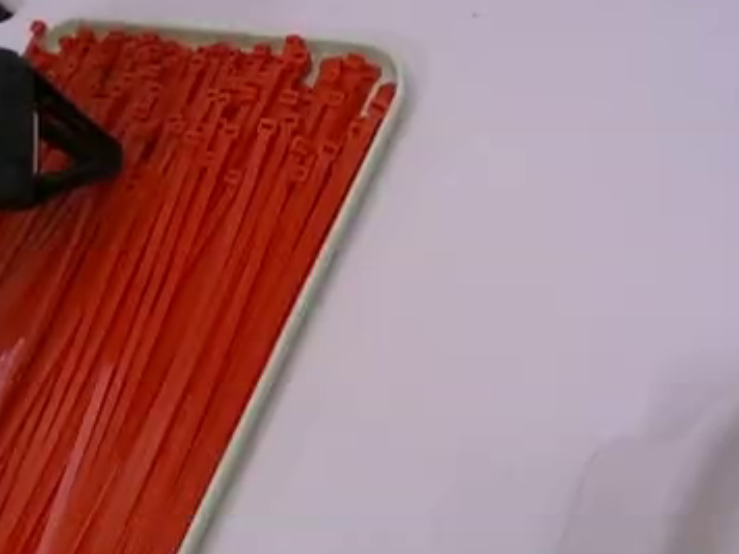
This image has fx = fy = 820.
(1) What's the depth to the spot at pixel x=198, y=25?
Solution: 18.4 in
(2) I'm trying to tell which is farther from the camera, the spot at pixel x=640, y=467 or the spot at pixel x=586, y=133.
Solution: The spot at pixel x=586, y=133
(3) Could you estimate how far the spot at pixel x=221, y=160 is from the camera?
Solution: 15.9 in
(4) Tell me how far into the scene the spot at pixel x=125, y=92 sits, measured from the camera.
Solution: 18.1 in
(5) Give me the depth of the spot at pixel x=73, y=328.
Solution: 15.1 in
